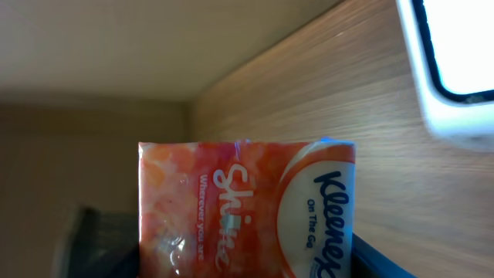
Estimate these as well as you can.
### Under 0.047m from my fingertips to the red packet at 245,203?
yes

